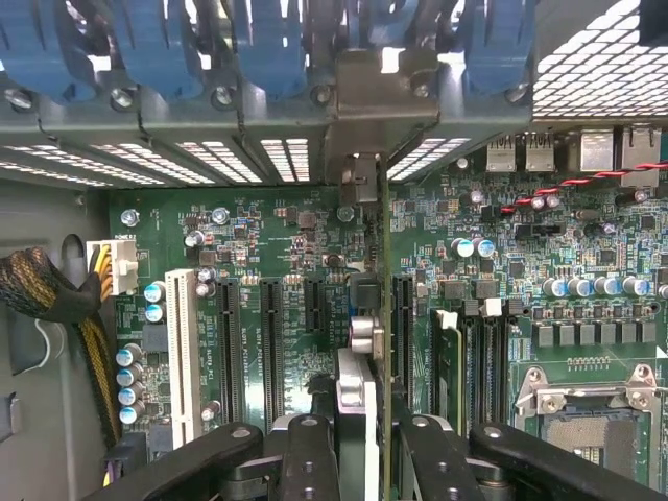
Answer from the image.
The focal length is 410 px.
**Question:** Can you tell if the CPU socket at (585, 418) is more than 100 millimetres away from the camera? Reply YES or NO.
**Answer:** YES

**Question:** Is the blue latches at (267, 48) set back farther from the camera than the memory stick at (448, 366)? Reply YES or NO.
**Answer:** NO

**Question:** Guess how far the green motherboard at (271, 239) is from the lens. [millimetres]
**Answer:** 195 millimetres

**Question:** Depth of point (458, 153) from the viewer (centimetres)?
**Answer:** 12.3 centimetres

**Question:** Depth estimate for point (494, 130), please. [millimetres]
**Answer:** 94 millimetres

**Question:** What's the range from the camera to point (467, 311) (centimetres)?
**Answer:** 18.1 centimetres

